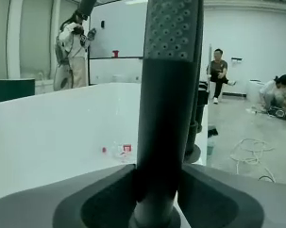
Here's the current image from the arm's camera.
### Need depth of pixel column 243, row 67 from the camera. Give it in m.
4.905 m, roughly.

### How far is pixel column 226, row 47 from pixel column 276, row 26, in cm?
247.9 cm

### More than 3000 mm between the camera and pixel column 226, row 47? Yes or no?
Yes

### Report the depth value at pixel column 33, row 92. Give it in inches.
Pixel column 33, row 92 sits about 126.8 in away.

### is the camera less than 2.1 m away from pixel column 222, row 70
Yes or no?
No

